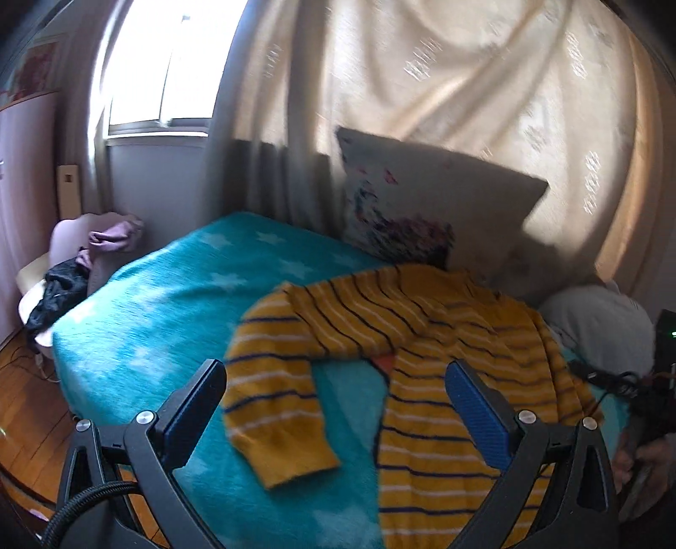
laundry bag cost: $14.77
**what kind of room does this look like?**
It looks like a bedroom in a home.

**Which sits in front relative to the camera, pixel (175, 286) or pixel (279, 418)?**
pixel (279, 418)

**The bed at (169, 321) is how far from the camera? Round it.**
27 cm

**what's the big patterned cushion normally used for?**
resting or leaning on

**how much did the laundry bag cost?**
The laundry bag cost $14.77.

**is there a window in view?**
yes, at the upper left

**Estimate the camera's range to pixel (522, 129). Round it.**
33 cm

